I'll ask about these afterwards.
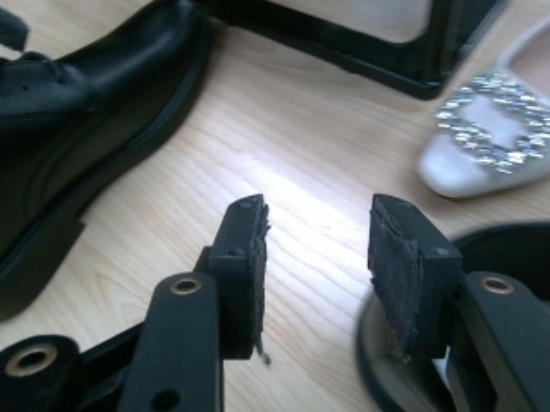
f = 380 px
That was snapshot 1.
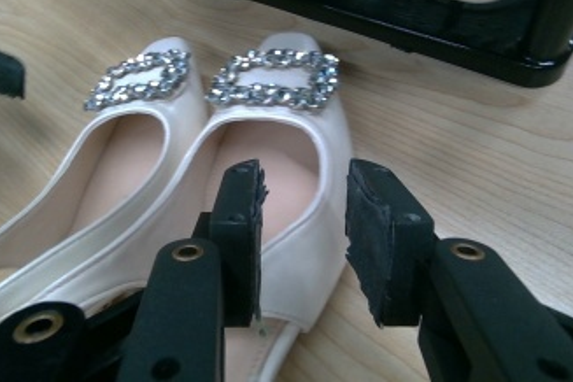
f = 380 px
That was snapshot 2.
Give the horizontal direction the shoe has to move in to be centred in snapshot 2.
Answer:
right
